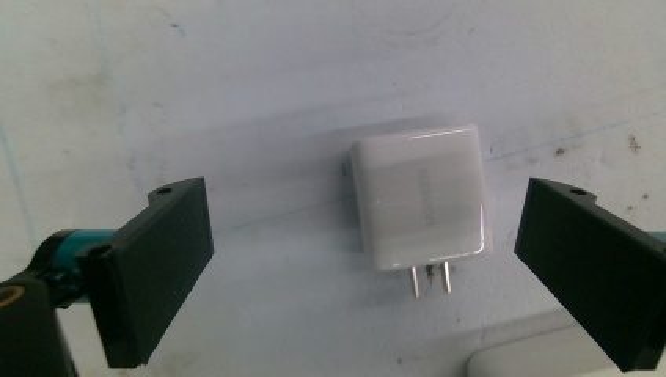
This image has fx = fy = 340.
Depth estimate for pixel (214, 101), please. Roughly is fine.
The camera sees pixel (214, 101) at a depth of 15 centimetres.
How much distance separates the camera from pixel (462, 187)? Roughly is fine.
The z-distance from the camera to pixel (462, 187) is 15 centimetres.
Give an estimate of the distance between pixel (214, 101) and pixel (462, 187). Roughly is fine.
Measured point to point, pixel (214, 101) and pixel (462, 187) are 11 centimetres apart.
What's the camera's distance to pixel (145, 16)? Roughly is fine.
The distance between the lens and pixel (145, 16) is 15 centimetres.
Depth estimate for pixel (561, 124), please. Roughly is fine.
The distance between the lens and pixel (561, 124) is 15 centimetres.
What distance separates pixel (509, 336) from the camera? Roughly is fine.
The distance from the camera to pixel (509, 336) is 15 centimetres.
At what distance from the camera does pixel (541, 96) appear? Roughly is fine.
Pixel (541, 96) is at a depth of 15 centimetres.
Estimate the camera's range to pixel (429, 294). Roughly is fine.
The distance between the lens and pixel (429, 294) is 15 centimetres.
